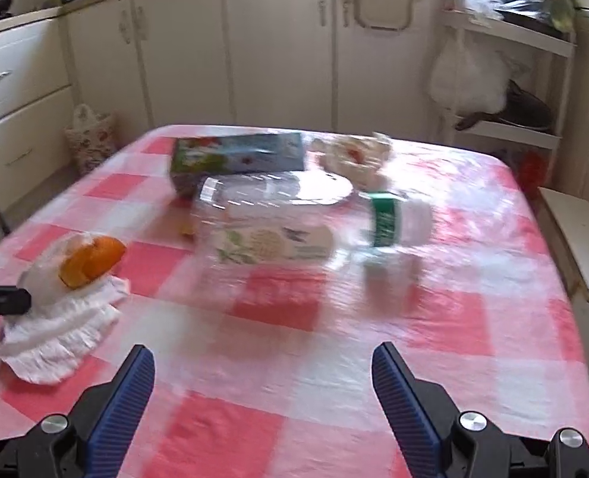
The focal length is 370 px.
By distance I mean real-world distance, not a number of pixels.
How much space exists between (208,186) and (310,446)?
0.17 metres

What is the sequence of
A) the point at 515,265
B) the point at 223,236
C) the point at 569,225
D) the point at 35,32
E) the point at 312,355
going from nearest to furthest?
the point at 312,355 < the point at 223,236 < the point at 515,265 < the point at 569,225 < the point at 35,32

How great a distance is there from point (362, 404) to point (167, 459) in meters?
0.10

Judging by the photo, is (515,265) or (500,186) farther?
(500,186)

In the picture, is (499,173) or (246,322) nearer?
(246,322)

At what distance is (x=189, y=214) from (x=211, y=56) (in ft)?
3.48

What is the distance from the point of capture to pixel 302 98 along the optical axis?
3.889ft

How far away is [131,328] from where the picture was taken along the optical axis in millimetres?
208

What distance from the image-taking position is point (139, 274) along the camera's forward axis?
0.25 m

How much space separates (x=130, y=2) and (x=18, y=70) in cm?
49.9

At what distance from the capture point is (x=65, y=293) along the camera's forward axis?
0.693ft

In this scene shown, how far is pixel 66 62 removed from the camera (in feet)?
3.98

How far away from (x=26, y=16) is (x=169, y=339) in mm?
1510

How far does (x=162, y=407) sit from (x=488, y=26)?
0.95m

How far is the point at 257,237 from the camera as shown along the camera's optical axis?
0.746 ft

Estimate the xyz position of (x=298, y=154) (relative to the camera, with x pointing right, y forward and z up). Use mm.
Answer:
(4, 315, 74)

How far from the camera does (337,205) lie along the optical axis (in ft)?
0.76

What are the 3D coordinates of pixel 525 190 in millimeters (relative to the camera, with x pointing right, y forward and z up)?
(699, 942, 155)

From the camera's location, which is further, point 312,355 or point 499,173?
point 499,173

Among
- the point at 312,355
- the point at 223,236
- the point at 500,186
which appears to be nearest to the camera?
the point at 312,355

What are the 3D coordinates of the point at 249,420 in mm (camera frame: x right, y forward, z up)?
(-21, 161, -88)

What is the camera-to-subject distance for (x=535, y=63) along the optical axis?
2.913ft

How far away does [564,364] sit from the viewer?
6.79 inches
